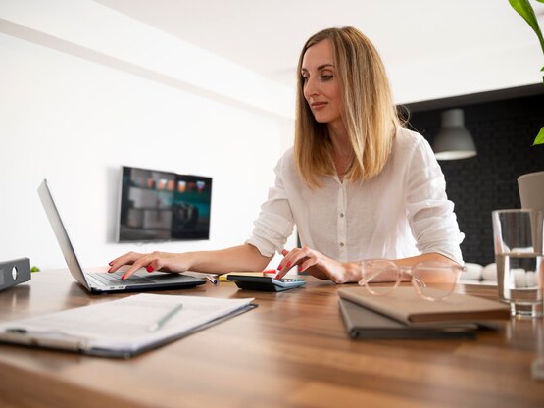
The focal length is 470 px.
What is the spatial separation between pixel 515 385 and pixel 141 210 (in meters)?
4.39

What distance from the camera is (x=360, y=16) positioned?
439 centimetres

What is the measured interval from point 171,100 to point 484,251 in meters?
4.38

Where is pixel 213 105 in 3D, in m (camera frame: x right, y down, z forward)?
(-0.69, -1.15, 5.51)

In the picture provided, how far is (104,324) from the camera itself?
1.88ft

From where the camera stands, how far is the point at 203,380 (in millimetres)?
405

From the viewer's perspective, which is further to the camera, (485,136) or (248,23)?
(485,136)

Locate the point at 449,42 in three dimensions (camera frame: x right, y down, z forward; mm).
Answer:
(1864, -1694, 4975)

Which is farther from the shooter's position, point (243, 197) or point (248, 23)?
point (243, 197)

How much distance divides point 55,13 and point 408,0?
9.52 feet

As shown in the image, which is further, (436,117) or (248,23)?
(436,117)

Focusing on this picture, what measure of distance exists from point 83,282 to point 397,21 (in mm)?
4258

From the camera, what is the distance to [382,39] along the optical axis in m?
4.90

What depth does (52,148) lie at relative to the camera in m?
3.85

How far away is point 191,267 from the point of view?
1.34 meters

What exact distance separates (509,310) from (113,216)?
4177 millimetres

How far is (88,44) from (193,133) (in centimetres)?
156

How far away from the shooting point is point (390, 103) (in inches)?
67.2

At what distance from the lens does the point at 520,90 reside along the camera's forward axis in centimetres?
537

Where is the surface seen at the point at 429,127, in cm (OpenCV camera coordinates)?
(219, -107, 657)

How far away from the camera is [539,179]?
807mm

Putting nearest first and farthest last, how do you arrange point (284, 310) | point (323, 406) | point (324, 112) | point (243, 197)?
1. point (323, 406)
2. point (284, 310)
3. point (324, 112)
4. point (243, 197)

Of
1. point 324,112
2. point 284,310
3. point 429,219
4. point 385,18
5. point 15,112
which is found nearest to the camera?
point 284,310
